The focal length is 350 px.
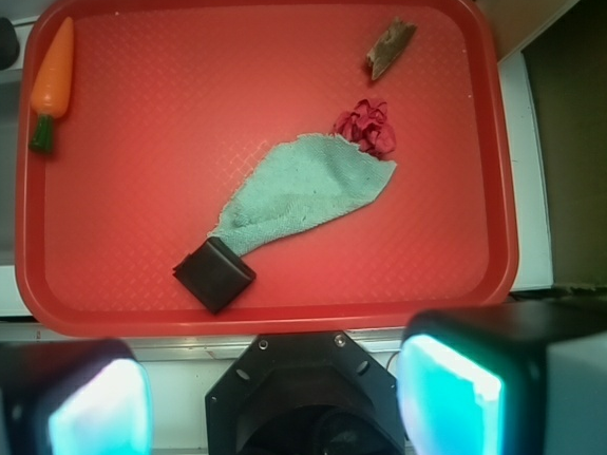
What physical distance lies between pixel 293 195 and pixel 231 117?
0.284 feet

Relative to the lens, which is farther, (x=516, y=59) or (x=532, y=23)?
(x=516, y=59)

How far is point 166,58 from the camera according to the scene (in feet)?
0.973

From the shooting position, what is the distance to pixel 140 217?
282 millimetres

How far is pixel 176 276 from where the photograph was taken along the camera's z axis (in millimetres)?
268

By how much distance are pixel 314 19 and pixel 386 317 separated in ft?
0.879

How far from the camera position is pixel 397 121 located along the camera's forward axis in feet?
1.020

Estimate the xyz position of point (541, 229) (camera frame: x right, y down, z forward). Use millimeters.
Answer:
(216, 2, 319)

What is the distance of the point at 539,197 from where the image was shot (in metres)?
0.321

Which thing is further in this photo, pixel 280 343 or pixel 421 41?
pixel 421 41

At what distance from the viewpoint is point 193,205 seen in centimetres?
28.7

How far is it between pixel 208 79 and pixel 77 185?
14.5 cm

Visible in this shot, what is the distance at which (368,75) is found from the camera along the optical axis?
31.3 cm

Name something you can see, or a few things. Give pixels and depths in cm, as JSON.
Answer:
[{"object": "red tray", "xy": [273, 320], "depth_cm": 27.5}, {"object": "crumpled dark-red scrap", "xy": [368, 126], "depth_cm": 27.7}, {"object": "toy carrot", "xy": [51, 80], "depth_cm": 27.1}, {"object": "black square block", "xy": [213, 275], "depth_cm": 26.9}, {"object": "wood chip", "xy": [390, 46], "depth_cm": 30.1}, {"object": "pale green cloth", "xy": [300, 194], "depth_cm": 29.4}]

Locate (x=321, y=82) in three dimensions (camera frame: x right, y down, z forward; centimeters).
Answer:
(1.6, -12.7, 30.7)

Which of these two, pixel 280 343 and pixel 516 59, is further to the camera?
pixel 516 59

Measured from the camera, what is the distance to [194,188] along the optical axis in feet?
0.947

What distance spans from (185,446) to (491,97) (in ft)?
1.296
